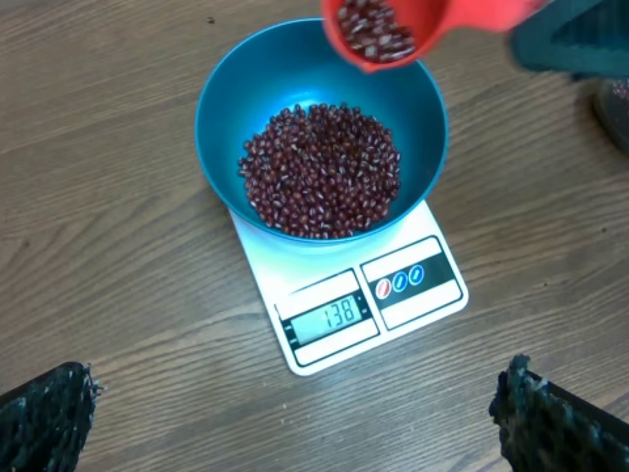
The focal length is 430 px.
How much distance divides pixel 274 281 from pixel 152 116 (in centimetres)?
20.2

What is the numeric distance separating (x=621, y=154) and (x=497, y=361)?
0.231m

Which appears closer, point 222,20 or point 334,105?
point 334,105

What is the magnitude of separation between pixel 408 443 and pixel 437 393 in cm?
4.3

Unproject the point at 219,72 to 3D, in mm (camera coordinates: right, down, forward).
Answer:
(-66, -112, 290)

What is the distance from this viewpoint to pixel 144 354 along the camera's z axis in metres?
0.332

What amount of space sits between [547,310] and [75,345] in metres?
0.384

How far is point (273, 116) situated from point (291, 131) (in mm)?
24

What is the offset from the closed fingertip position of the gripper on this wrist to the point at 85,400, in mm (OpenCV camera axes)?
(-47, 3, -2)

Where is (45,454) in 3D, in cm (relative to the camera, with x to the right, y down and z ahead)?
(-5.2, 4.2, 8.0)

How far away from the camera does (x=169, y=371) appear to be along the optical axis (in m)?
0.329

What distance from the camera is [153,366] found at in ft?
1.081

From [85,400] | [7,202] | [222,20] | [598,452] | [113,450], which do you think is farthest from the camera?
[222,20]

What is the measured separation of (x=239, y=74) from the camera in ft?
1.007

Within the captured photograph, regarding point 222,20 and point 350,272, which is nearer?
point 350,272

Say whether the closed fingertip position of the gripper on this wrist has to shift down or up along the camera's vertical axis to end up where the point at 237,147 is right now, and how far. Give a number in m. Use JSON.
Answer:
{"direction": "up", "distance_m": 0.103}

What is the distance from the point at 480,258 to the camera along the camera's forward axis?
36.5cm

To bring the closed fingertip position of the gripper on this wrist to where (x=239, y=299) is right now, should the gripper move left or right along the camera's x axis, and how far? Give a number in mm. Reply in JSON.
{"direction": "left", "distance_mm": 58}

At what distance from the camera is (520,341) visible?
346 mm

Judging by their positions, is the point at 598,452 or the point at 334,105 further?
the point at 334,105

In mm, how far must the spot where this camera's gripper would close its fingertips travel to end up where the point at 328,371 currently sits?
249

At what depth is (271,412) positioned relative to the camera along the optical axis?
12.72 inches

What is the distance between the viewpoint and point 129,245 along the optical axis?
14.08 inches

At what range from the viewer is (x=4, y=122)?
38.9cm

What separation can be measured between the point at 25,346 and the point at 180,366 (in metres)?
0.127

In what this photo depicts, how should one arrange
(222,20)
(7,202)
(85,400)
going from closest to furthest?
1. (85,400)
2. (7,202)
3. (222,20)

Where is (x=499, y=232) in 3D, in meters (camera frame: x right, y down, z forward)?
(0.160, -0.003, 0.372)
